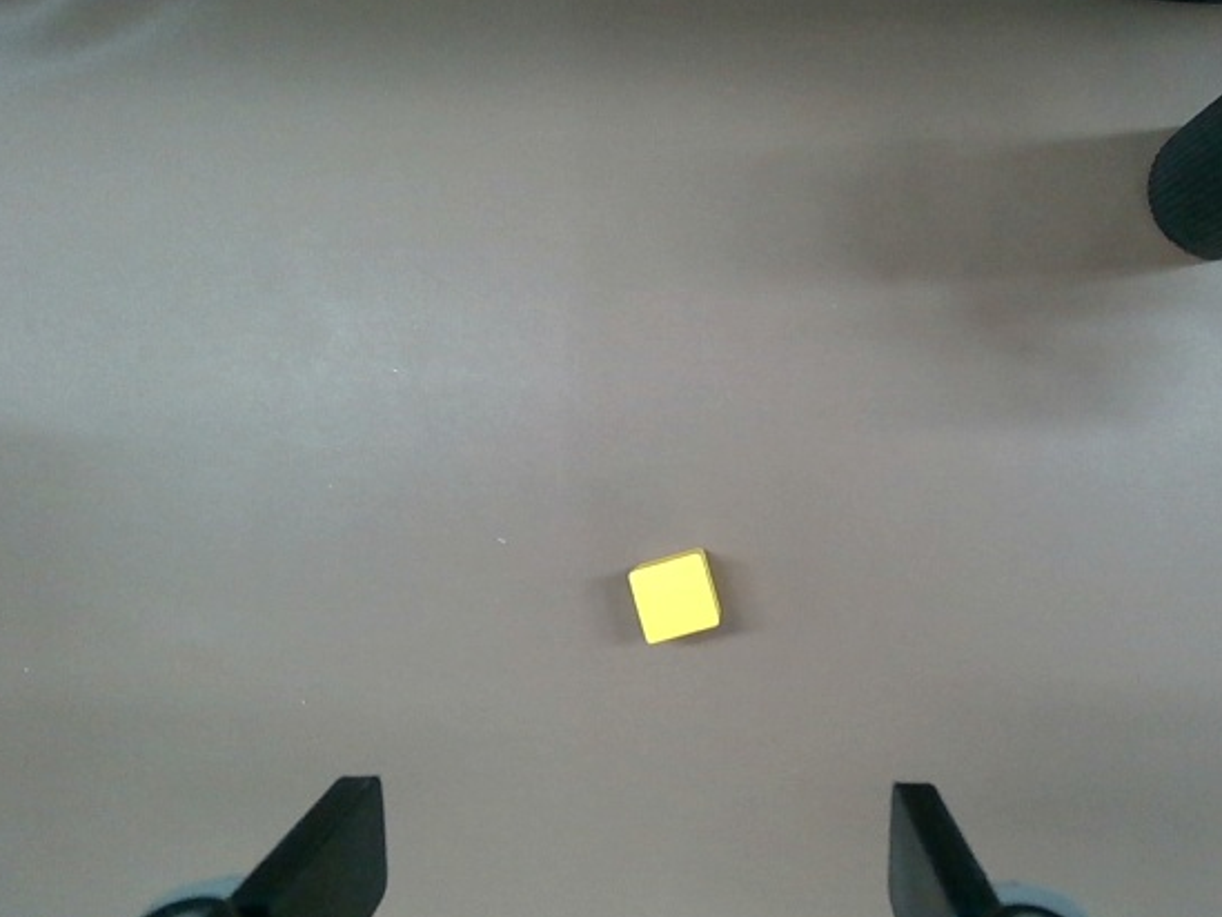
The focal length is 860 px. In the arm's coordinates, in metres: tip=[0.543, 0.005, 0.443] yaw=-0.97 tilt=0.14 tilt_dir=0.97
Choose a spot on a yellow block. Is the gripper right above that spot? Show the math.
Yellow block: pixel (675, 588)
Where the gripper would land: (712, 591)
Gap right in the picture ≈ -0.023 m
Gap up in the picture ≈ 0.002 m
Picture right, in the arm's axes = (cos(yaw), sin(yaw)) = (cos(-0.97), sin(-0.97)) = (0.565, -0.825)
Picture up, in the arm's axes = (-sin(yaw), cos(yaw)) = (0.825, 0.565)
Move = gap right × picture right + gap up × picture up = -0.023 × (0.565, -0.825) + 0.002 × (0.825, 0.565) = (-0.011, 0.020) m
Target = tip + move = (0.543, 0.005) + (-0.011, 0.020) = (0.532, 0.025) m
Length of the move = √((-0.011)² + 0.020²) = 0.023 m
Lined up (within 0.02 m)? 0.023 ≥ 0.02, so no
